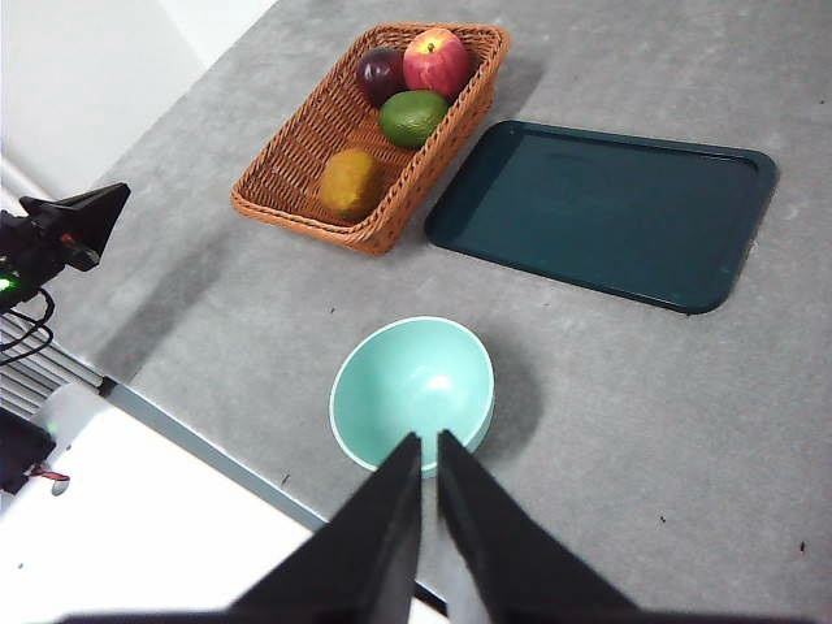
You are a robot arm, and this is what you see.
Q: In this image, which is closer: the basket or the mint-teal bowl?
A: The mint-teal bowl.
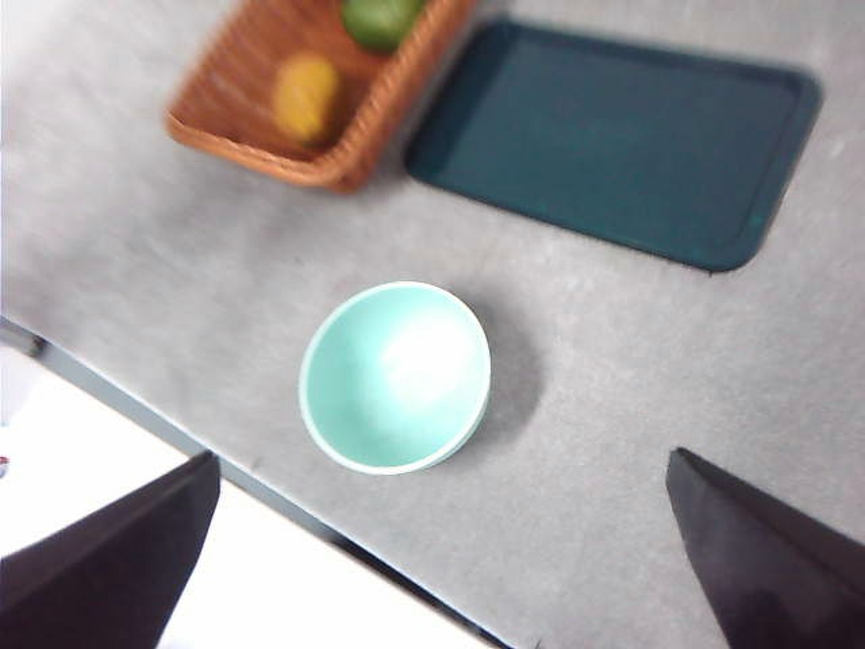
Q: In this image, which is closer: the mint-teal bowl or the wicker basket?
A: The mint-teal bowl.
